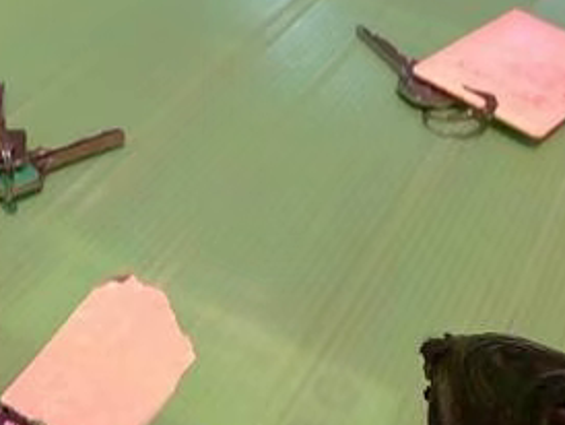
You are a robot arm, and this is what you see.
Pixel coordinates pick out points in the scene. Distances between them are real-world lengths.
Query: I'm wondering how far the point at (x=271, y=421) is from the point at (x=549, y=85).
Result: It comes to 18.8 cm.
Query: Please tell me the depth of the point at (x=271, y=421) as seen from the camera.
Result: Looks like 20.2 cm.
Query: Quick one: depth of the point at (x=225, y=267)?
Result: I'd estimate 23.6 cm.
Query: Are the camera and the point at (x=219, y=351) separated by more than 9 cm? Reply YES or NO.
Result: YES
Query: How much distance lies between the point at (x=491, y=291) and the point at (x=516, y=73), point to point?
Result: ~11.4 cm
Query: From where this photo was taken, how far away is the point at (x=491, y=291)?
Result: 24.9 cm.
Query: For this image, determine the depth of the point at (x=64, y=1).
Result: About 32.3 cm from the camera.
